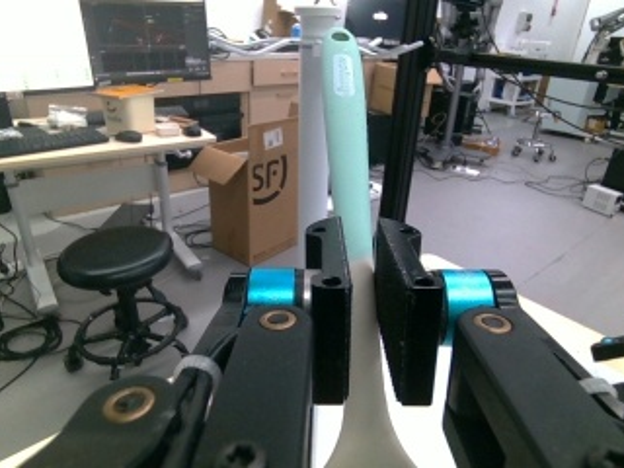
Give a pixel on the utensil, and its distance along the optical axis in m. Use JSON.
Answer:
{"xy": [346, 125], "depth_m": 0.117}

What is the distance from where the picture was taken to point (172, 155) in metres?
2.752

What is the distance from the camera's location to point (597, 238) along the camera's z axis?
2624 mm

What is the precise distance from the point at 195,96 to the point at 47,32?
1.229m

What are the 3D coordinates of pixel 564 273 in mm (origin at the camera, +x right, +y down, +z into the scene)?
(1339, 212, 2211)

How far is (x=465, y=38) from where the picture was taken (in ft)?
4.336

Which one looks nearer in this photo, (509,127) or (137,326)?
(137,326)

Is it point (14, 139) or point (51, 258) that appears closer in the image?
point (14, 139)

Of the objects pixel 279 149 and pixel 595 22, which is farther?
pixel 595 22

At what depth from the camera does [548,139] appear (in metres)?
4.966

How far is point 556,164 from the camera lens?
13.414ft

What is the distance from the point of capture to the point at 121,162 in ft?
6.420

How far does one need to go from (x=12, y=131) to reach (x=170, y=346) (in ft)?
3.198

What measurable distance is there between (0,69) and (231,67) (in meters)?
1.539

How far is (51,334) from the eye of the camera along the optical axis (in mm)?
1521

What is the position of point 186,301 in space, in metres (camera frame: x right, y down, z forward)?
(-0.524, 0.281, 1.772)

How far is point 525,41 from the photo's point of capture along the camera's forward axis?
4737 mm

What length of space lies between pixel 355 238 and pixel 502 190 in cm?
361.3
